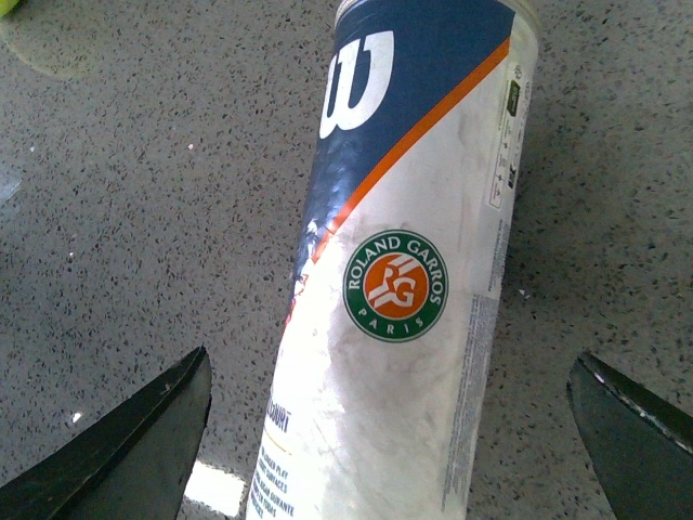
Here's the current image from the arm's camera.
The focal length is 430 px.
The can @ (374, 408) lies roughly 1.5 cm from the fingertips.
